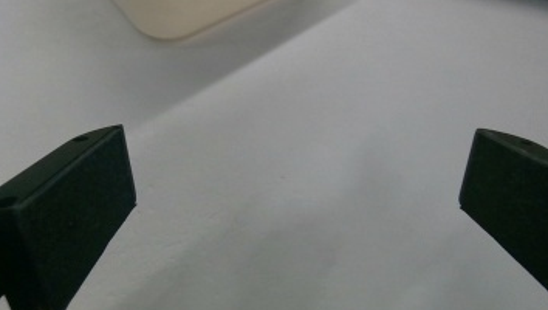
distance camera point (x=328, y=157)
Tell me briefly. The camera is separated from point (x=328, y=157) by 15.2 centimetres.
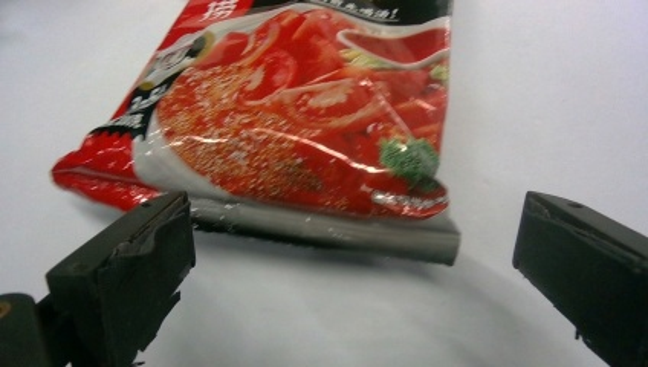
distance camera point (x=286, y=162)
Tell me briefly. The camera is separated from point (x=286, y=162) by 10.6 centimetres.
